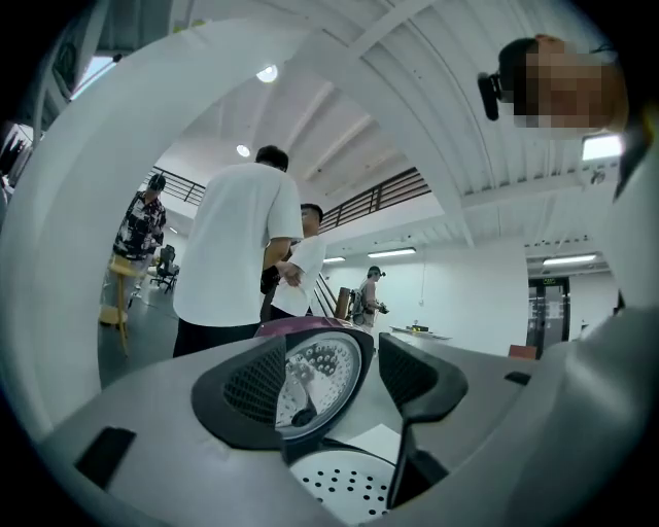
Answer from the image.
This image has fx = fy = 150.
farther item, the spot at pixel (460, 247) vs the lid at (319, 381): The spot at pixel (460, 247)
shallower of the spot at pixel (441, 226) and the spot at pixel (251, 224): The spot at pixel (251, 224)
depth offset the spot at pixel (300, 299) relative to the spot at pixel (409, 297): -1.97m
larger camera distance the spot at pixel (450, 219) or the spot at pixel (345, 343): The spot at pixel (450, 219)
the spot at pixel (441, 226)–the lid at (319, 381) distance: 3.03m
